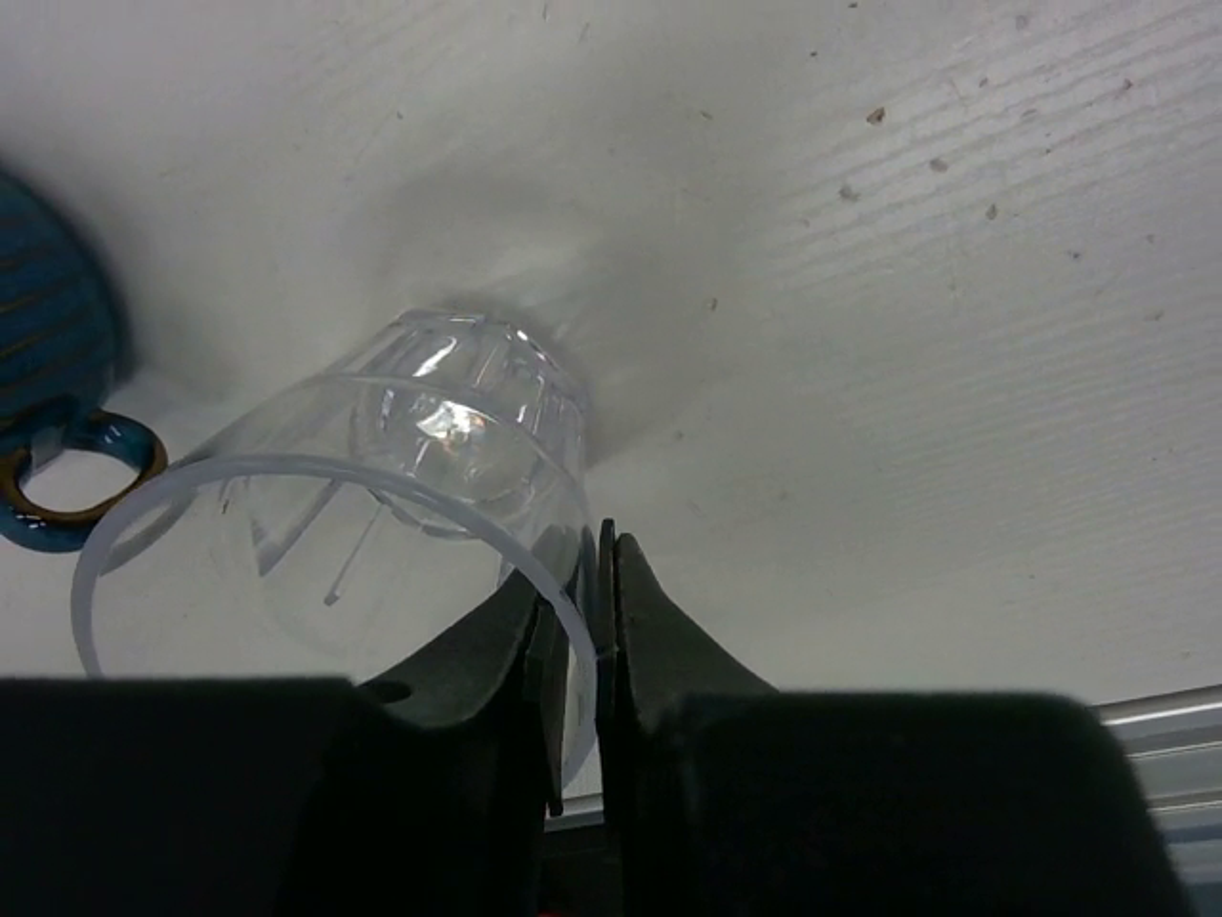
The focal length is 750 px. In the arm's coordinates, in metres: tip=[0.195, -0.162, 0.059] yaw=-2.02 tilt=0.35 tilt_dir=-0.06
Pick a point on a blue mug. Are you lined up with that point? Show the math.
Blue mug: at (62, 333)
Going straight down, the gripper lands at: (617, 458)
Gap right in the image ≈ -0.123 m
Gap up in the image ≈ 0.037 m
Image right, in the arm's axes = (cos(yaw), sin(yaw)) = (cos(-2.02), sin(-2.02)) = (-0.434, -0.901)
Image up, in the arm's axes = (-sin(yaw), cos(yaw)) = (0.901, -0.434)
Move = gap right × image right + gap up × image up = -0.123 × (-0.434, -0.901) + 0.037 × (0.901, -0.434) = (0.087, 0.095) m
Goal = tip + move = (0.195, -0.162) + (0.087, 0.095) = (0.282, -0.067) m
Distance to move = √(0.087² + 0.095²) = 0.129 m
Lined up (within 0.02 m)? 0.129 ≥ 0.02, so no
